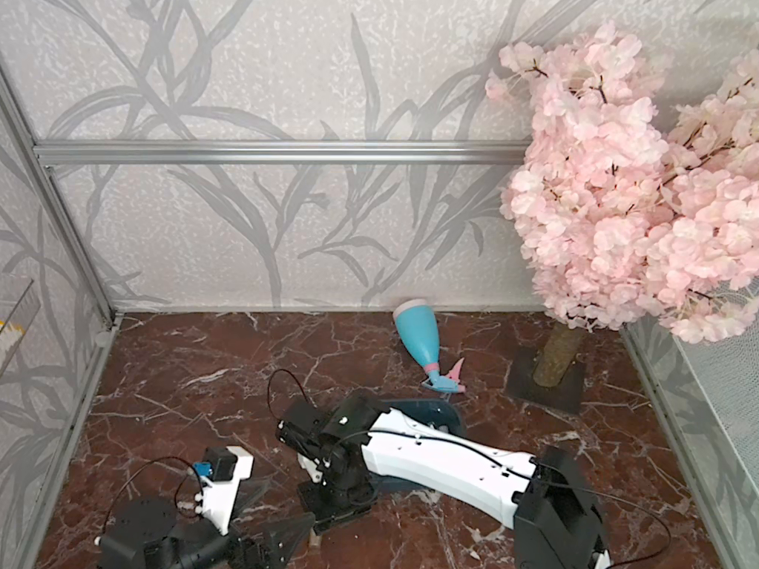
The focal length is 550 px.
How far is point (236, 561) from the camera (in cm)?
61.6
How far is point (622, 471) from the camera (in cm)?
98.0
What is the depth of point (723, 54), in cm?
85.5
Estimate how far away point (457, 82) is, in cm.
90.1
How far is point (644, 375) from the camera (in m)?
1.167
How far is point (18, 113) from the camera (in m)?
0.895
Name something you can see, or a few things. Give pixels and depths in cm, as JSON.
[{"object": "pink artificial blossom tree", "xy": [621, 204], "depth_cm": 71.6}, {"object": "aluminium frame back crossbar", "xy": [449, 152], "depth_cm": 121.7}]
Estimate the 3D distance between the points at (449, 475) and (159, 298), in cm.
91.3
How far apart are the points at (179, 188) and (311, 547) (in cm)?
69.7
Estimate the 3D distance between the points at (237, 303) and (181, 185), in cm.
30.6
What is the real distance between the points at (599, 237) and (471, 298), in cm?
59.1
